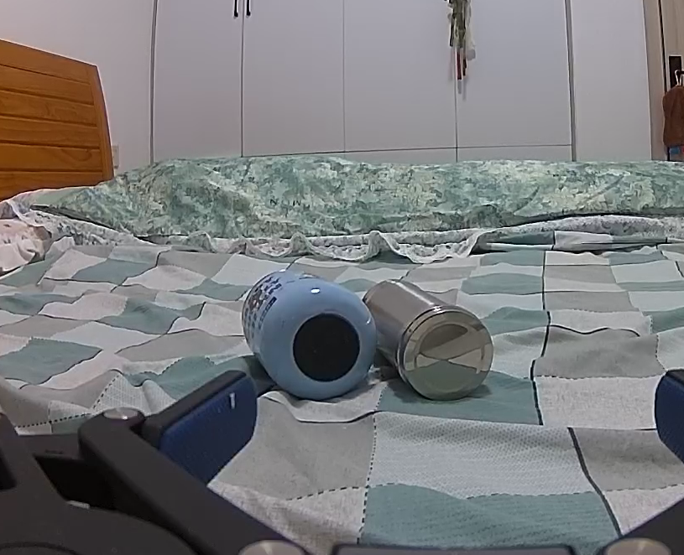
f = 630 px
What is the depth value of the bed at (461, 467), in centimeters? That's 29.6cm.
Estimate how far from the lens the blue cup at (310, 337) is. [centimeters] Roughly 41.7cm from the viewpoint.
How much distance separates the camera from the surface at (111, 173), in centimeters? Roughly 218.8cm from the viewpoint.
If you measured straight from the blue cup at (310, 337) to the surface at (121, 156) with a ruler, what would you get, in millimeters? It's about 2264mm.
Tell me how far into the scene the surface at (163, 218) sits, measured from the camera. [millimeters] About 1319mm from the camera.
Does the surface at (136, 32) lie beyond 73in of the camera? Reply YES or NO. YES
